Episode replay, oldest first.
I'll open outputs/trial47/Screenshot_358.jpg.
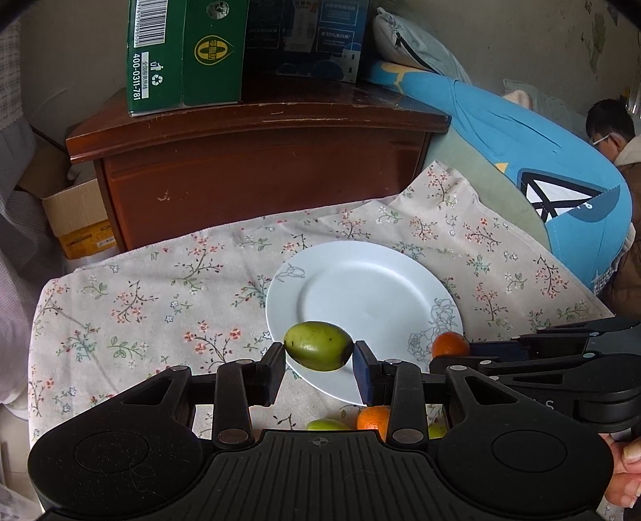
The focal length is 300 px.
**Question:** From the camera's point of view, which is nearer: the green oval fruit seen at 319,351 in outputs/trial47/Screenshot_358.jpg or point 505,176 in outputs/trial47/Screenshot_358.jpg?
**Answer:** The green oval fruit seen at 319,351 in outputs/trial47/Screenshot_358.jpg.

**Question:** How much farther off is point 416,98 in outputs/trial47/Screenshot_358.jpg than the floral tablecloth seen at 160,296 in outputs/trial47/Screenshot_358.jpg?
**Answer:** Approx. 0.139 m.

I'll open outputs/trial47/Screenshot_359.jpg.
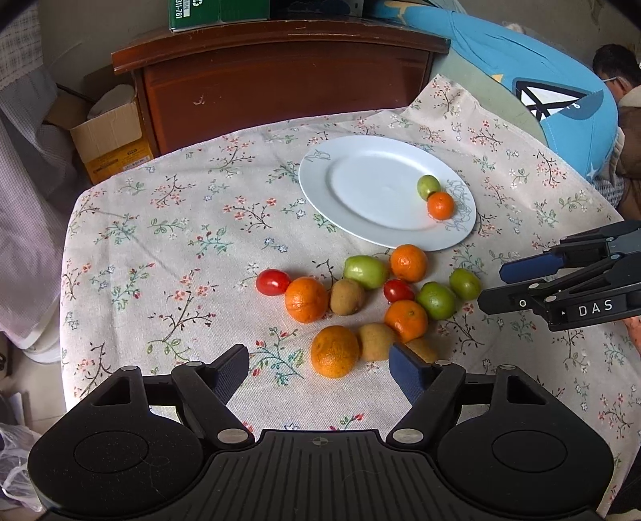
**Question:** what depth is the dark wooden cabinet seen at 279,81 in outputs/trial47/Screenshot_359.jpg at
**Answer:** Approx. 0.329 m.

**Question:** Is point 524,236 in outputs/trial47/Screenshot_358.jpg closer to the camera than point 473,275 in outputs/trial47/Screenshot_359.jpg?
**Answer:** No.

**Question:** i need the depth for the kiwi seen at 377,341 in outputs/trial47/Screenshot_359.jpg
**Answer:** Approx. 0.190 m.

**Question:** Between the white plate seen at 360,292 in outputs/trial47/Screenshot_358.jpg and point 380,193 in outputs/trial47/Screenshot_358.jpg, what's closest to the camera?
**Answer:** The white plate seen at 360,292 in outputs/trial47/Screenshot_358.jpg.

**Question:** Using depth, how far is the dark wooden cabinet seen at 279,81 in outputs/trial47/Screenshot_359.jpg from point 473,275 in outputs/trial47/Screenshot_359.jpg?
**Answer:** Approx. 0.329 m.

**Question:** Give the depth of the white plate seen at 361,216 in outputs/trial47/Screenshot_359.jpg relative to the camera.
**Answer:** Approx. 0.283 m.

